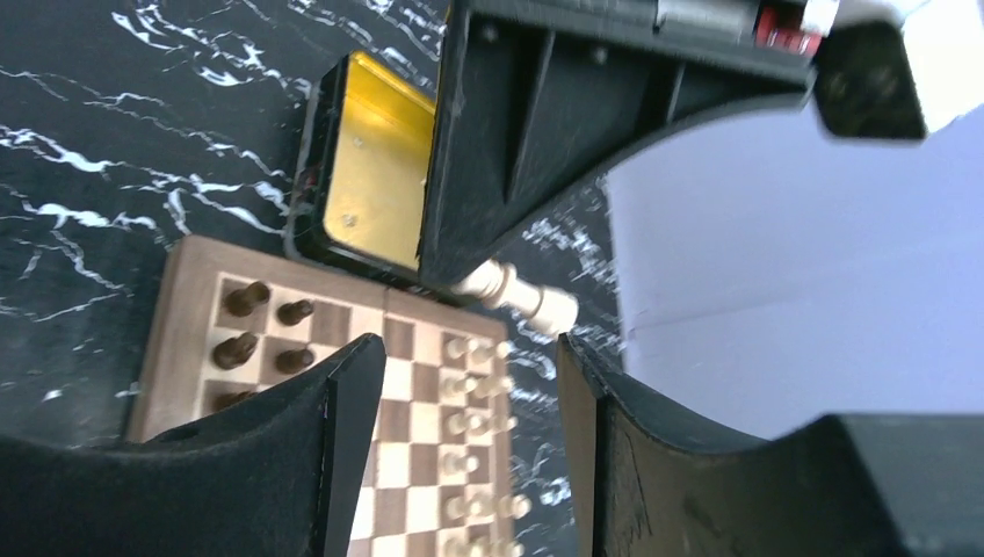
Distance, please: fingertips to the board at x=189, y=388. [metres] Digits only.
0.206
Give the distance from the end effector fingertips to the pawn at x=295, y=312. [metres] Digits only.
0.200
